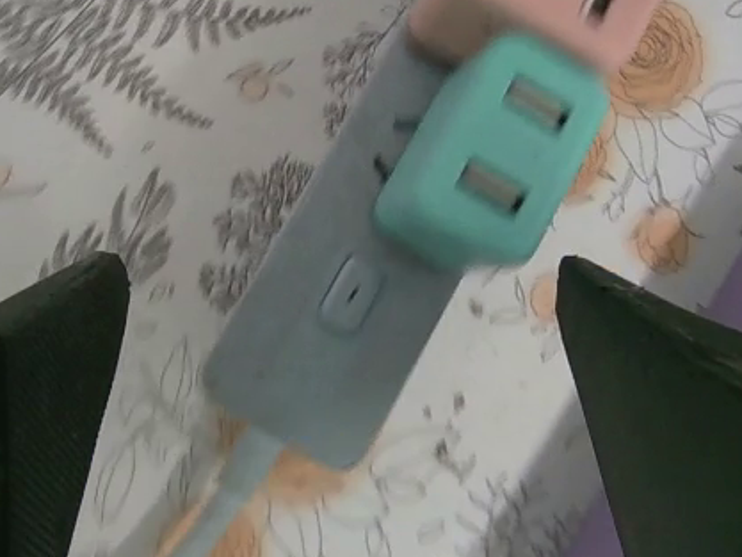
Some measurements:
<question>If the robot finishes with the teal plug at [491, 171] and moves on to the grey-blue socket strip at [314, 306], is its sideways motion in the image to the right or left?
1: right
2: left</question>
<answer>2</answer>
<question>Using the usual image convention with the origin at the top-left corner, which has a smaller row index: the teal plug at [491, 171] or the grey-blue socket strip at [314, 306]?
1: the teal plug
2: the grey-blue socket strip</question>
<answer>1</answer>
<question>Which direction, left or right in the image, do you nudge the teal plug at [491, 171] to move it nearer the grey-blue socket strip at [314, 306]?
1: left
2: right</question>
<answer>1</answer>
